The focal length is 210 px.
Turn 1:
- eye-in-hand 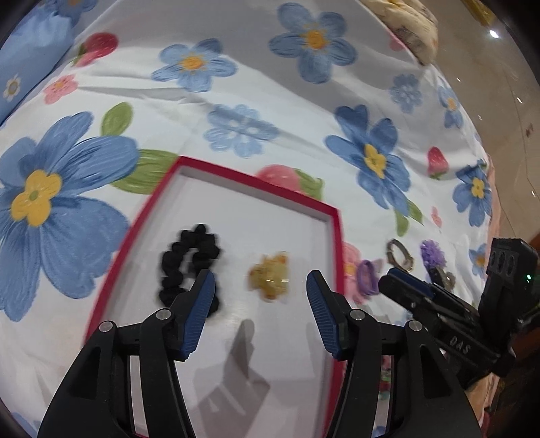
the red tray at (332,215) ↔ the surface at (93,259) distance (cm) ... 28
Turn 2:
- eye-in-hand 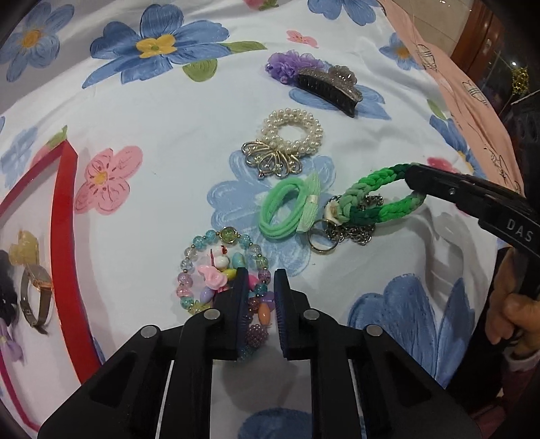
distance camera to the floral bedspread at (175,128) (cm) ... 17
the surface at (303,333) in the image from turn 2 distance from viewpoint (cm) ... 7
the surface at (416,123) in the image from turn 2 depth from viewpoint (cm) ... 25
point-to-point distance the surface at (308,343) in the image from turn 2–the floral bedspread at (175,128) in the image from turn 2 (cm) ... 20
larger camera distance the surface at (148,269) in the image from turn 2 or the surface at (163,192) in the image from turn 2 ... surface at (163,192) in the image from turn 2
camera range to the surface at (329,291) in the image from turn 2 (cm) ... 12
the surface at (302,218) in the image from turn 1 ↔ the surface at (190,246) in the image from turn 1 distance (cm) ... 15
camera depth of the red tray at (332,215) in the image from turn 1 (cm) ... 26
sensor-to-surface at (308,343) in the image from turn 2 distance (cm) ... 7
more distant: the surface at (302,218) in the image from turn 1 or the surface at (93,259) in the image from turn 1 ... surface at (302,218) in the image from turn 1
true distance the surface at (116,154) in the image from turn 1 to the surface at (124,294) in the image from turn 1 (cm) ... 16
